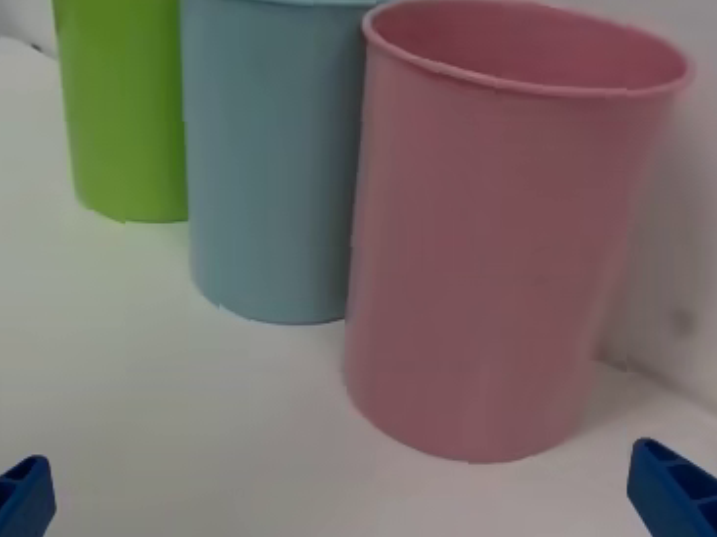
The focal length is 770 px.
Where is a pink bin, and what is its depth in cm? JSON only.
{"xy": [496, 183], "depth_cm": 34.8}
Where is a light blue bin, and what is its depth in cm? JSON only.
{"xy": [271, 71], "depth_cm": 44.2}
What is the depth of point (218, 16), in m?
0.44
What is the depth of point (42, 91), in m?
0.88
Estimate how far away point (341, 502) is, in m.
0.40
